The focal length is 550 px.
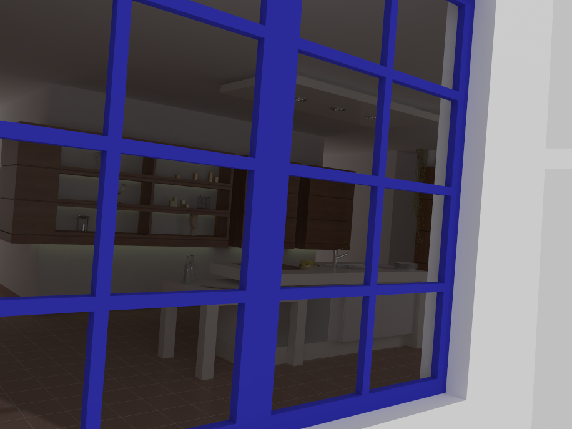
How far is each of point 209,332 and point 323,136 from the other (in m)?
4.86

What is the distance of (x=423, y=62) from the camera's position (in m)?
4.11

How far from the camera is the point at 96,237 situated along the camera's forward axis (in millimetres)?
1177

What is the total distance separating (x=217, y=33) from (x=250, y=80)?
3.13 ft

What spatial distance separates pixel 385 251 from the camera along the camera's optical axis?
9606 millimetres

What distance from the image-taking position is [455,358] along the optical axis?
76.9 inches

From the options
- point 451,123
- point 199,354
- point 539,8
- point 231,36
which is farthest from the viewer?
point 199,354

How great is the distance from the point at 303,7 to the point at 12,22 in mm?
2161

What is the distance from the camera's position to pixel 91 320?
46.2 inches

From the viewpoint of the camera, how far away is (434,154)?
22.7 feet

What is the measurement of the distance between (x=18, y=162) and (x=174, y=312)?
2261 mm

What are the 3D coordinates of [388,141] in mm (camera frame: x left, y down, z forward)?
(-1567, -1115, 8431)

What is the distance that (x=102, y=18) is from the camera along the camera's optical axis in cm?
367

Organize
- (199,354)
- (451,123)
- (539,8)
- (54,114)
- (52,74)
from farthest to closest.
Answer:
(54,114) > (52,74) > (199,354) > (539,8) > (451,123)

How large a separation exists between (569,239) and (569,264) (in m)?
0.11

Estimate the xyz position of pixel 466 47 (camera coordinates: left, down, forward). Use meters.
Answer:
(-0.64, -0.59, 1.95)

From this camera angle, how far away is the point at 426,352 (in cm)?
205

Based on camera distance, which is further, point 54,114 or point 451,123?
point 54,114

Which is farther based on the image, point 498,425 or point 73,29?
point 73,29

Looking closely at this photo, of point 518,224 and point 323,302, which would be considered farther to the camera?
point 323,302

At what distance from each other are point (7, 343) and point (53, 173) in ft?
5.78

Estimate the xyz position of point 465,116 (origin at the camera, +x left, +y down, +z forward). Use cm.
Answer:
(-64, -35, 197)

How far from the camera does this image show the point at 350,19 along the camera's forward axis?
10.9 feet
